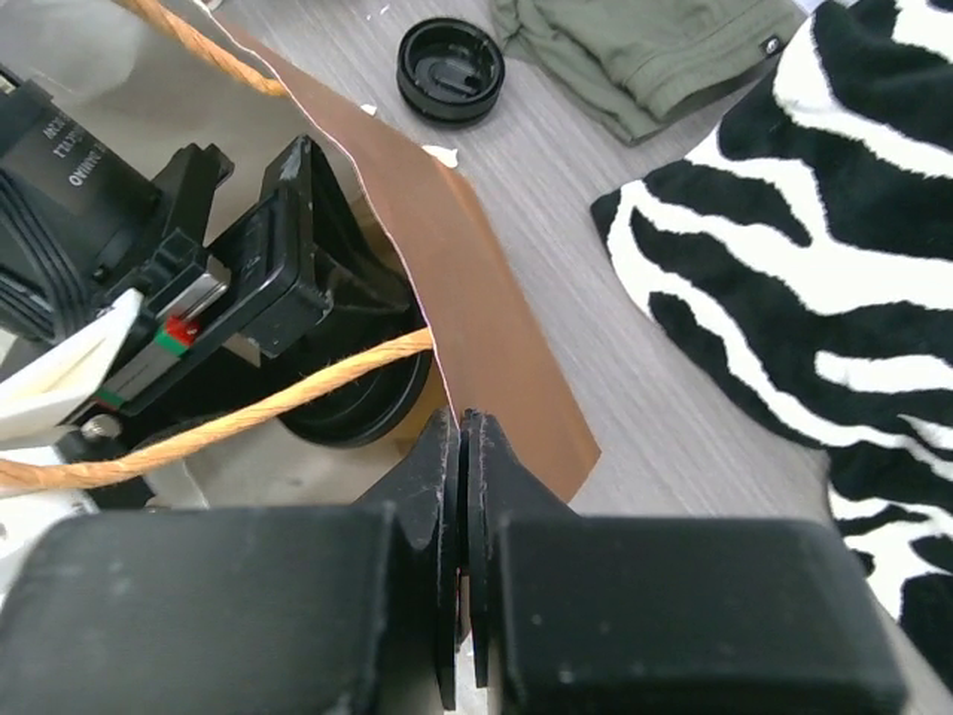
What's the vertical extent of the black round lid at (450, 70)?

45 millimetres

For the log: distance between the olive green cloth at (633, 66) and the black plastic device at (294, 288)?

462 millimetres

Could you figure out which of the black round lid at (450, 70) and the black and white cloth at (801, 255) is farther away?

the black round lid

